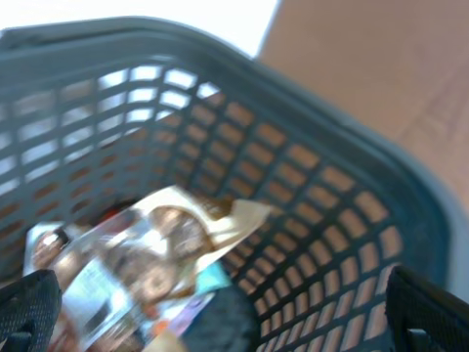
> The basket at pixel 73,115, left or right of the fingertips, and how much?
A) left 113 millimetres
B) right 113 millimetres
A)
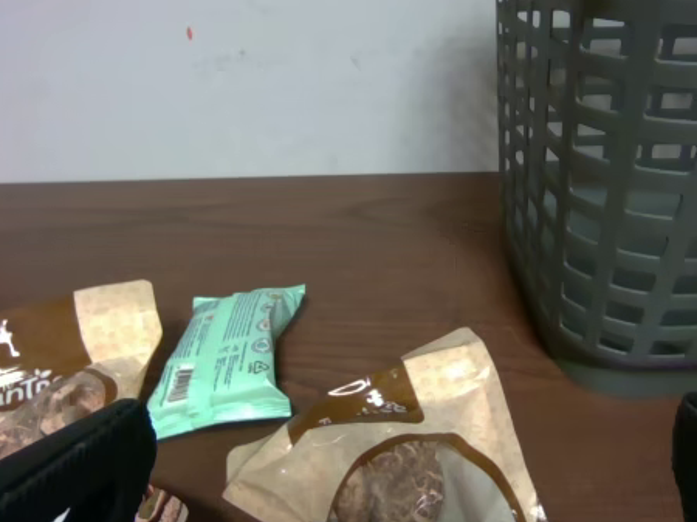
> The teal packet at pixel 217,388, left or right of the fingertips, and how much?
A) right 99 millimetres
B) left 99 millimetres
B)
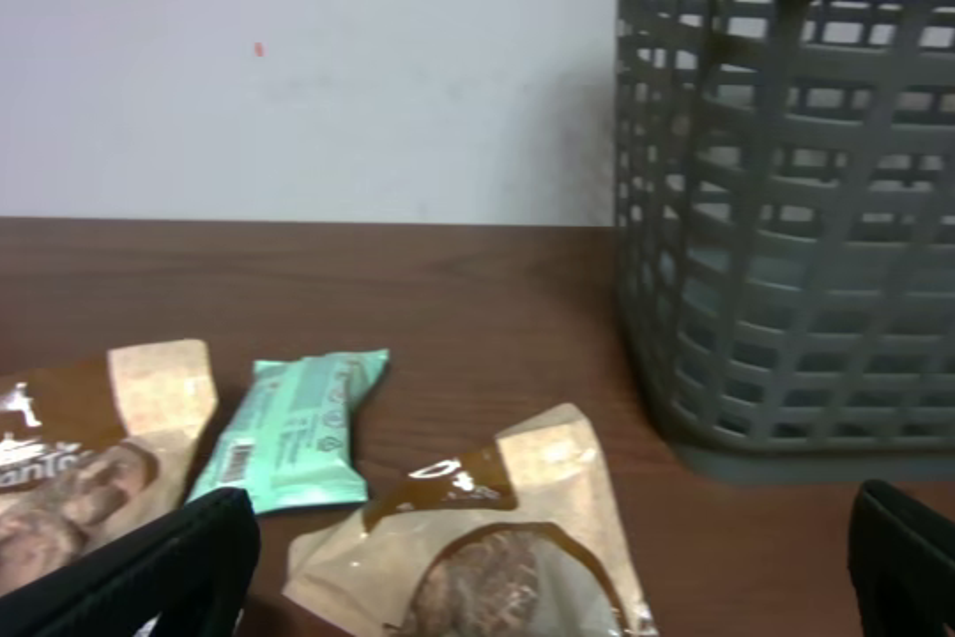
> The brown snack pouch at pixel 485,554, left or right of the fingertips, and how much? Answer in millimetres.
Left 16 millimetres
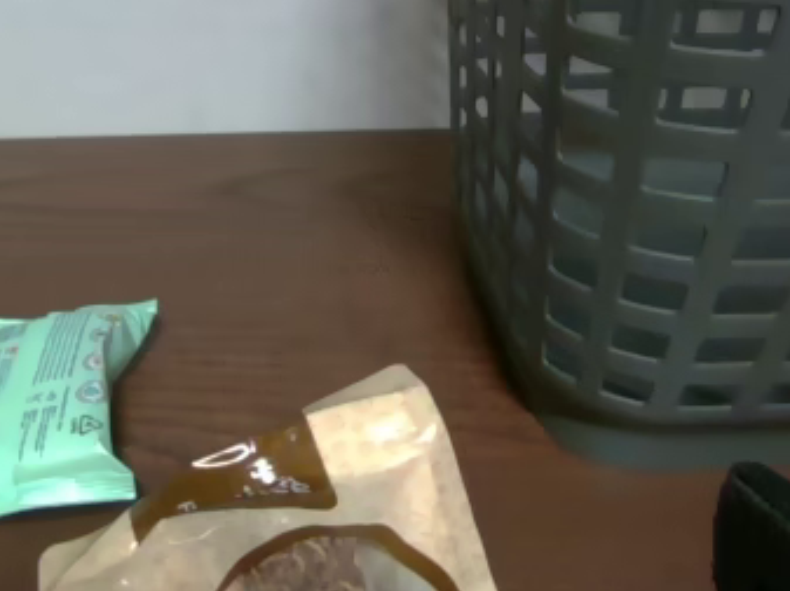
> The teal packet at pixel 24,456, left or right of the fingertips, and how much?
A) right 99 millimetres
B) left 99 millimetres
B)
